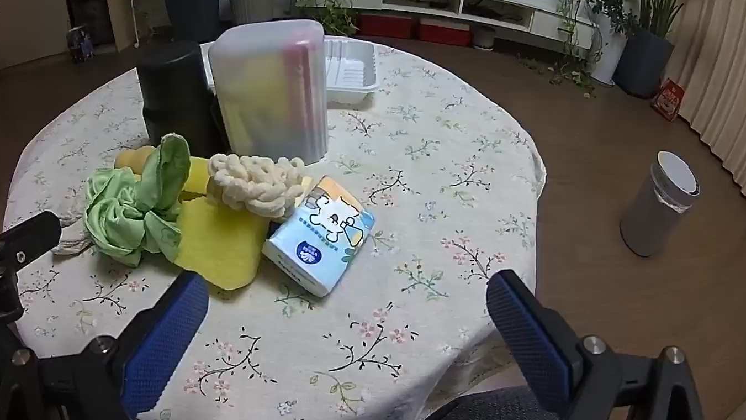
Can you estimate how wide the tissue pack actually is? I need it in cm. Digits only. 5.2
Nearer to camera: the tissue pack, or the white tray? tissue pack
